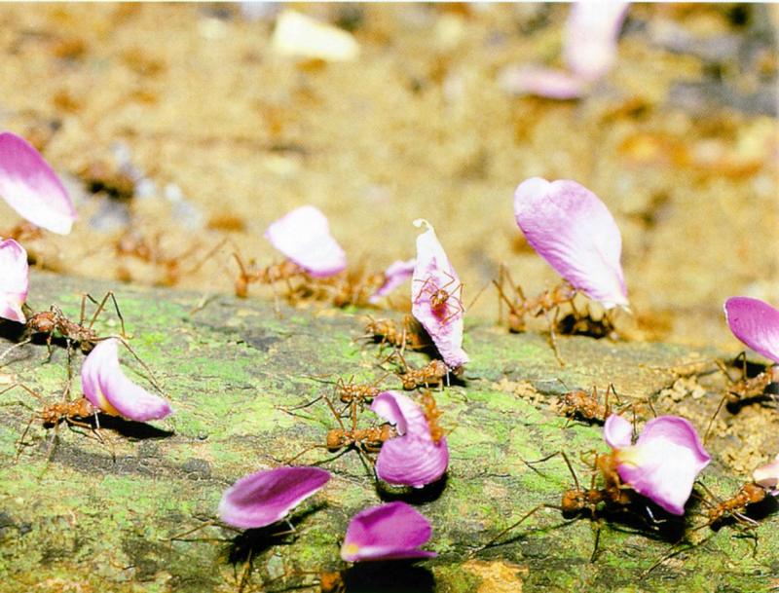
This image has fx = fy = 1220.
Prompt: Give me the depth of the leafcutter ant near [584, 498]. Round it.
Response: 11 centimeters from the camera.

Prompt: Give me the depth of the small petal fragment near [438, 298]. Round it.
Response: 12 centimeters from the camera.

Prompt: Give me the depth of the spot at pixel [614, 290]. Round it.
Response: 13 centimeters from the camera.

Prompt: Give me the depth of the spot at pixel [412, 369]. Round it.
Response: 12 centimeters from the camera.

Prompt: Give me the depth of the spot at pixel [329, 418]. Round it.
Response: 11 centimeters from the camera.

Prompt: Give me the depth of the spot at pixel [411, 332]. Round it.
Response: 12 centimeters from the camera.

